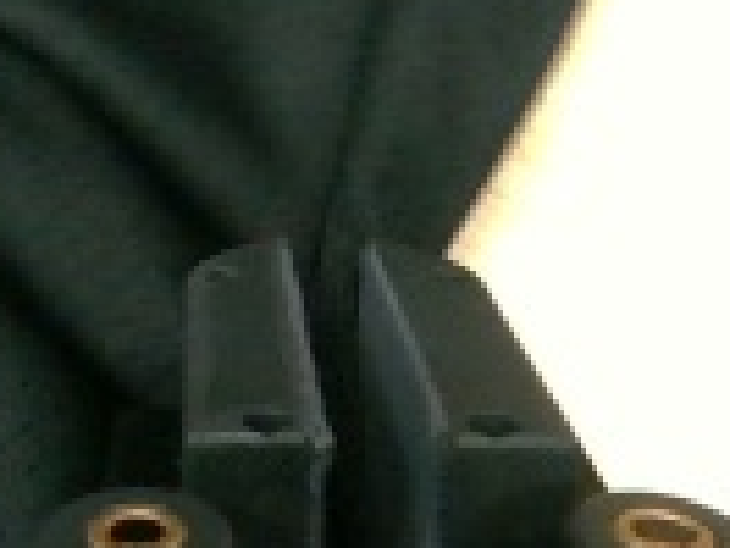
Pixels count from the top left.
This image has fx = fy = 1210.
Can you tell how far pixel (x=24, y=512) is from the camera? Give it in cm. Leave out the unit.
10.3
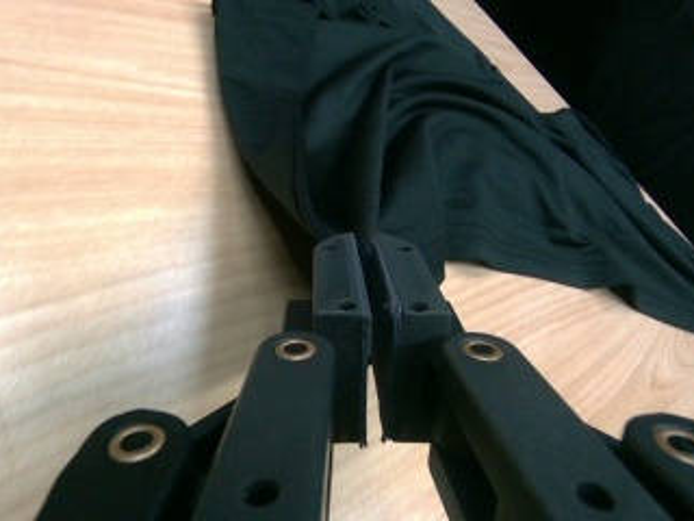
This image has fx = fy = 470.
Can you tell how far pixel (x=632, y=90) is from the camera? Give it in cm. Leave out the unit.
111.3
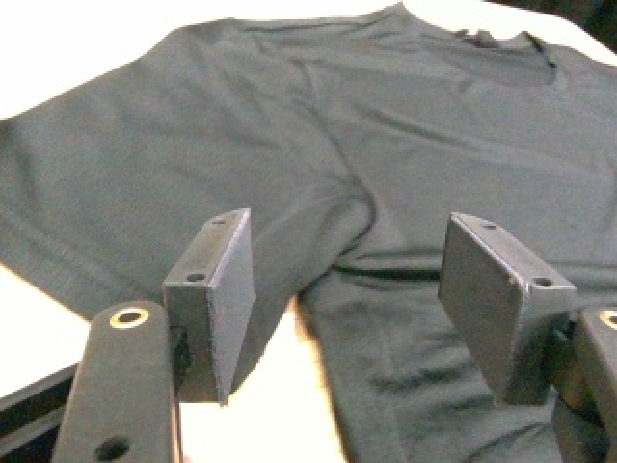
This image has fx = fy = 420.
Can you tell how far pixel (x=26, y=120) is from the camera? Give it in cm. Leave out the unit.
17.5
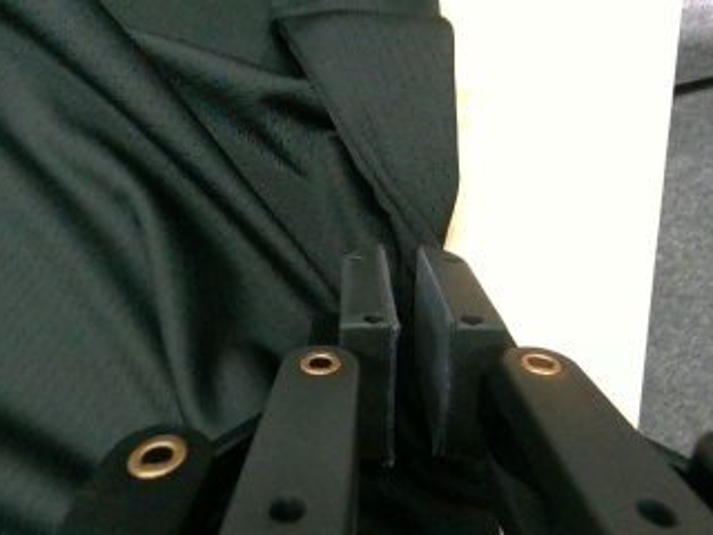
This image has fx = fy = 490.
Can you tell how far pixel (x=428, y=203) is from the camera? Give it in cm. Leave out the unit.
11.3
